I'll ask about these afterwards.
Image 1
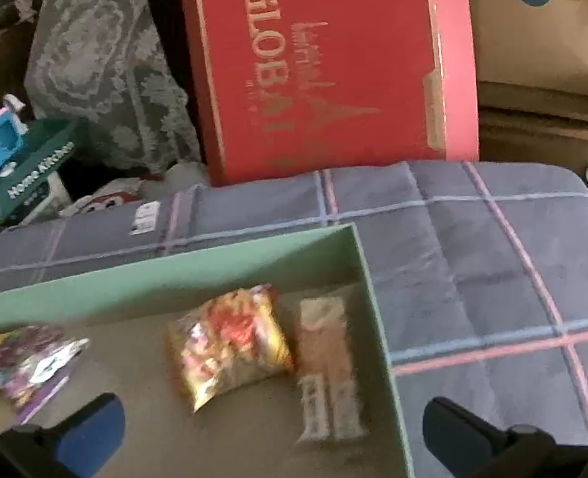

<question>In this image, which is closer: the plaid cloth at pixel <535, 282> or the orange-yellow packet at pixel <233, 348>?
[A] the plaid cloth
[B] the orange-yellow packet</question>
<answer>B</answer>
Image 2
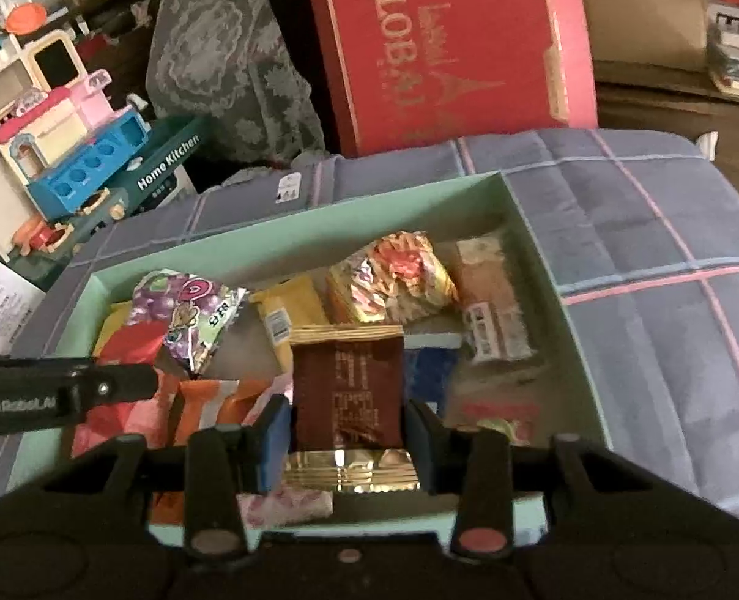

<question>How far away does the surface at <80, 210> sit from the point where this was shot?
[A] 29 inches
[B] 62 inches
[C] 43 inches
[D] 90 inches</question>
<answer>A</answer>
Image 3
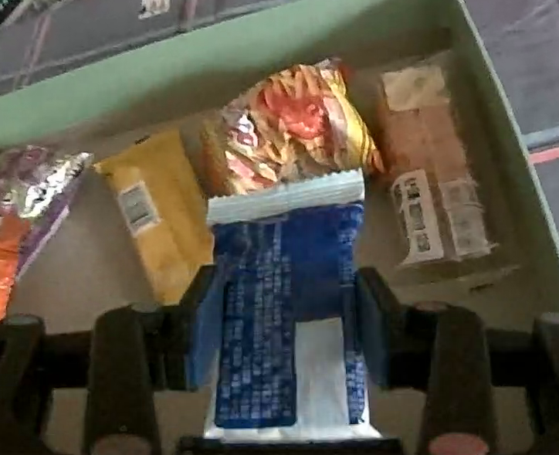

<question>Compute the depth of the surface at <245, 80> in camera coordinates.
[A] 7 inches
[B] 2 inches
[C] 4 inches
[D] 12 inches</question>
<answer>D</answer>
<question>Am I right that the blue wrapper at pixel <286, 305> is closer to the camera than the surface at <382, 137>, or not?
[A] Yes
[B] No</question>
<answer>A</answer>
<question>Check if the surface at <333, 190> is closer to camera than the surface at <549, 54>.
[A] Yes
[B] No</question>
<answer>A</answer>
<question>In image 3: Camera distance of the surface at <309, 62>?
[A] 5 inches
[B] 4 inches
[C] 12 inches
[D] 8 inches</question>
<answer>C</answer>
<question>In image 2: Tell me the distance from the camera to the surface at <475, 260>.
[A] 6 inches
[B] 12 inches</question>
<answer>B</answer>
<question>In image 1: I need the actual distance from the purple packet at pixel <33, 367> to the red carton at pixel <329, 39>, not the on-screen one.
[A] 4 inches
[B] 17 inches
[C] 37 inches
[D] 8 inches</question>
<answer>B</answer>
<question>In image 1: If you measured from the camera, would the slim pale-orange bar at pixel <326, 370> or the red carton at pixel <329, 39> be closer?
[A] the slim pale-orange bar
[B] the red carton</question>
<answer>A</answer>
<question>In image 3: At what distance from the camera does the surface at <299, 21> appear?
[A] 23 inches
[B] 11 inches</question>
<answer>B</answer>
